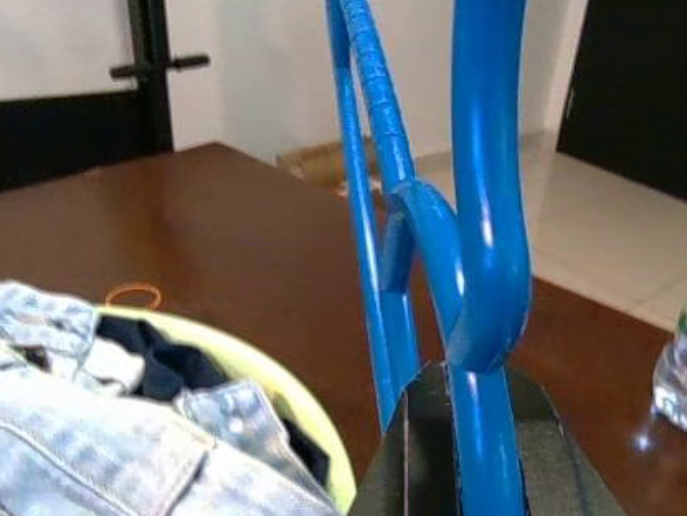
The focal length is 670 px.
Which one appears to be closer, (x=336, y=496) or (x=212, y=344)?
(x=336, y=496)

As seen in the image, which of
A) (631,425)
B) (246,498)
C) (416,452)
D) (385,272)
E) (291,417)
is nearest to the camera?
(416,452)

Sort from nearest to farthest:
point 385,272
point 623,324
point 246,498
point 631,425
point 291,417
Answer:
point 385,272
point 246,498
point 291,417
point 631,425
point 623,324

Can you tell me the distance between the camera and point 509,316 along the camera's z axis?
6.1cm

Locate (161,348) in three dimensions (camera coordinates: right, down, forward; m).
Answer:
(-0.104, 0.052, 0.395)

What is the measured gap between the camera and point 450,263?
0.072m

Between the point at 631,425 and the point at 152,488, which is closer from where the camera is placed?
the point at 152,488

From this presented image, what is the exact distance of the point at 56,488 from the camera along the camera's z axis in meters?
0.299

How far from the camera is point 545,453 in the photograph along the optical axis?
0.075 m

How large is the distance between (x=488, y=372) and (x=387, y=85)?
0.231 feet

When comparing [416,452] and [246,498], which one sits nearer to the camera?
[416,452]

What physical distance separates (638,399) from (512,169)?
1.600 feet

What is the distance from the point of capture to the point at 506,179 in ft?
0.203

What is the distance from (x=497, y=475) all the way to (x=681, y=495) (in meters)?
0.413

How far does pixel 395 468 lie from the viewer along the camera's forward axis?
0.245 feet

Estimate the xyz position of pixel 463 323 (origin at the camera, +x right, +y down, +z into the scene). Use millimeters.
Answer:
(12, 6, 66)

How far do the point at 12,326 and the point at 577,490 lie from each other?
0.385 m

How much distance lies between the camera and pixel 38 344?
386 mm

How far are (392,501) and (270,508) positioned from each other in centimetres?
19.9

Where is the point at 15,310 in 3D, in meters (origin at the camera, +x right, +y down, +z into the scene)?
(-0.188, 0.031, 0.404)

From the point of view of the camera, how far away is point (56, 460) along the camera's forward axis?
12.05 inches

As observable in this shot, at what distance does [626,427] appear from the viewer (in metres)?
0.459

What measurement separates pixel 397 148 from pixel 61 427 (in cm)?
26.4
